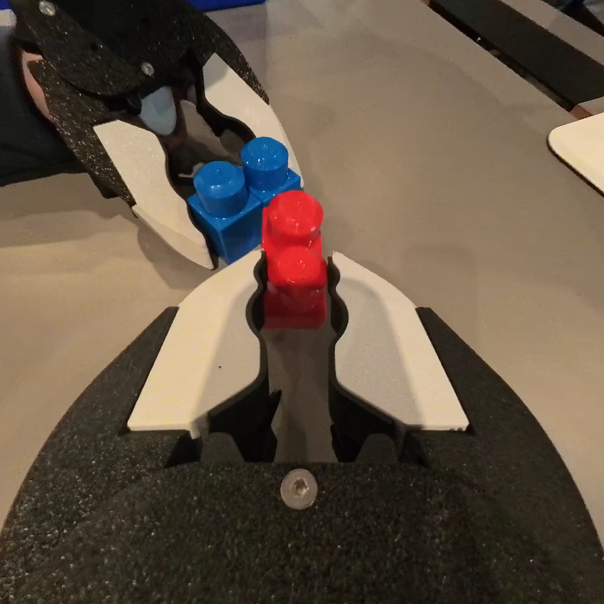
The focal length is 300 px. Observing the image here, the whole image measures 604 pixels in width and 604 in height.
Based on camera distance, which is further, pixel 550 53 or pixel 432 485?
pixel 550 53

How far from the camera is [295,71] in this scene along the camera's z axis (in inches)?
11.59

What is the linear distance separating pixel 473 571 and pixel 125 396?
6.8 cm

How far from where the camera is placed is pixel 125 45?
141 mm

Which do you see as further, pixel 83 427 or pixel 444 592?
pixel 83 427

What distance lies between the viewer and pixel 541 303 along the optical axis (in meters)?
0.201

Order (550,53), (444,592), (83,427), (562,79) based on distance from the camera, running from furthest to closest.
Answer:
(550,53) > (562,79) > (83,427) > (444,592)

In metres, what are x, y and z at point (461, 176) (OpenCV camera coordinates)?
(0.132, -0.105, 0.245)

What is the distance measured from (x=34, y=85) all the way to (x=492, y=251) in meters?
0.310

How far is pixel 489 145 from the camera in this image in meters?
0.264

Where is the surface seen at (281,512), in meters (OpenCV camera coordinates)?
(-0.003, 0.031, 0.048)

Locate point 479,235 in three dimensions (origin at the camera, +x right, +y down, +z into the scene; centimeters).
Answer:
(13.0, -5.0, 22.1)

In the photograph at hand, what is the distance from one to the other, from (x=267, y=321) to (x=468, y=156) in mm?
235

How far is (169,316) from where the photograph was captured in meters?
0.090

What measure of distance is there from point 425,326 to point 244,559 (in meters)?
0.067

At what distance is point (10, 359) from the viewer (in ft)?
0.543

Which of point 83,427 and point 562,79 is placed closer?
point 83,427

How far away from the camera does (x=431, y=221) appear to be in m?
0.224

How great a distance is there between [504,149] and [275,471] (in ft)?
1.067

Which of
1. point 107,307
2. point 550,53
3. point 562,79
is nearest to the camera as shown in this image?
point 107,307

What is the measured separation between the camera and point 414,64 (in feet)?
1.031

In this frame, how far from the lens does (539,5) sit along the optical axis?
396 millimetres

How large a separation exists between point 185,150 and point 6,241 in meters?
0.136
